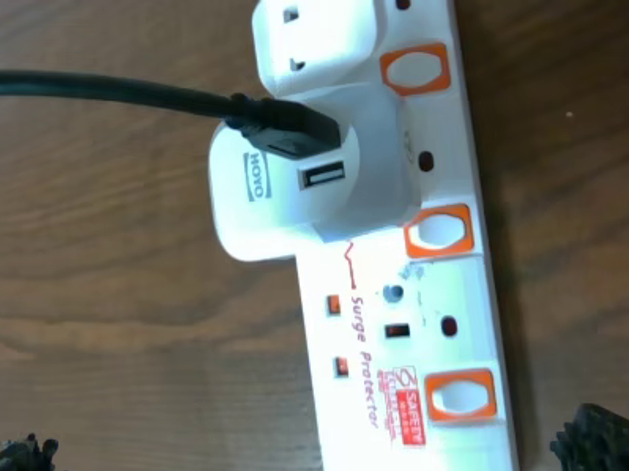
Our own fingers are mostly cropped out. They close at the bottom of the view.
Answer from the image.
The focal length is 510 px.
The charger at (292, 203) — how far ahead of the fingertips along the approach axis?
74 mm.
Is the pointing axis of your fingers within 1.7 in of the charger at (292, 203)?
Yep.
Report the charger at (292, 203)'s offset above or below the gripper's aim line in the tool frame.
Up 29 mm.
